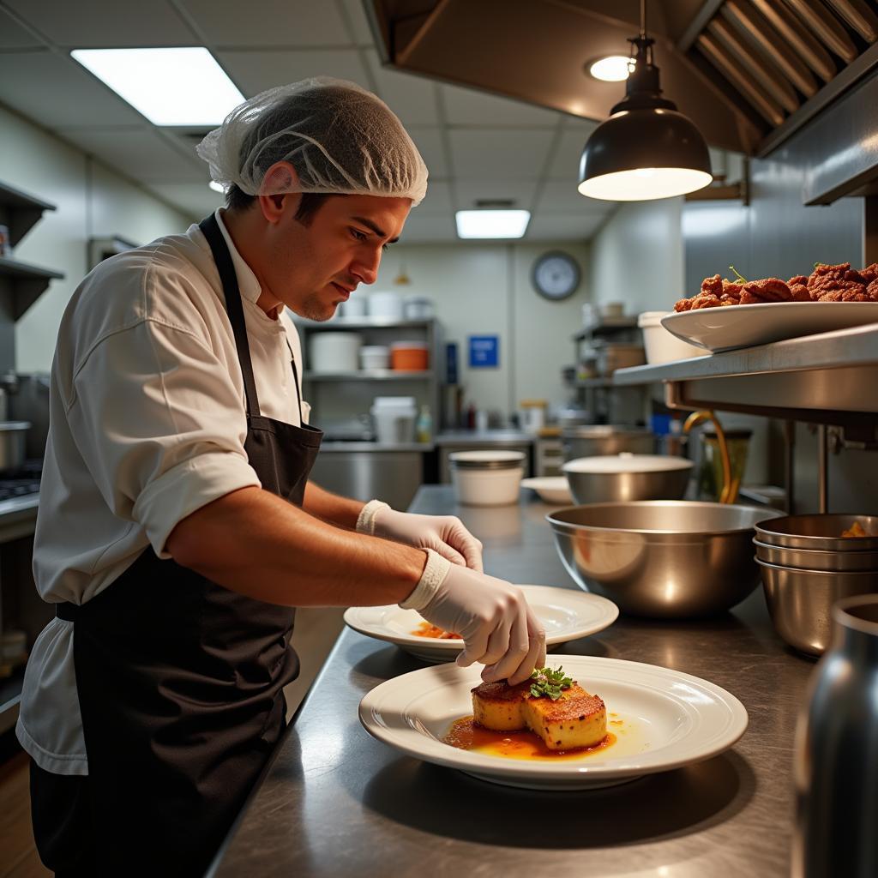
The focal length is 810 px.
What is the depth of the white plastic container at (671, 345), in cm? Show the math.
Edges: (644, 351), (708, 351)
Actual size ≈ 16.4 cm
Size in the image = 708 - 644 = 64 px
Distance = focal length · actual size / size in the image = 810 · 16.4 / 64 = 207.6 cm
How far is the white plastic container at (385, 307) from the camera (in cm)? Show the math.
Edges: (367, 306), (403, 306)
Actual size ≈ 30.5 cm
Size in the image = 403 - 367 = 36 px
Distance = focal length · actual size / size in the image = 810 · 30.5 / 36 = 686.2 cm
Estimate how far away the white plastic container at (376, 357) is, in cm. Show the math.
Edges: (360, 358), (389, 358)
Actual size ≈ 25.2 cm
Size in the image = 389 - 360 = 29 px
Distance = focal length · actual size / size in the image = 810 · 25.2 / 29 = 703.9 cm
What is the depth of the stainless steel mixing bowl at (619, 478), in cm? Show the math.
Edges: (563, 472), (693, 467)
Actual size ≈ 37.3 cm
Size in the image = √((693 - 563)² + (472 - 467)²) = 130 px
Distance = focal length · actual size / size in the image = 810 · 37.3 / 130 = 232.4 cm
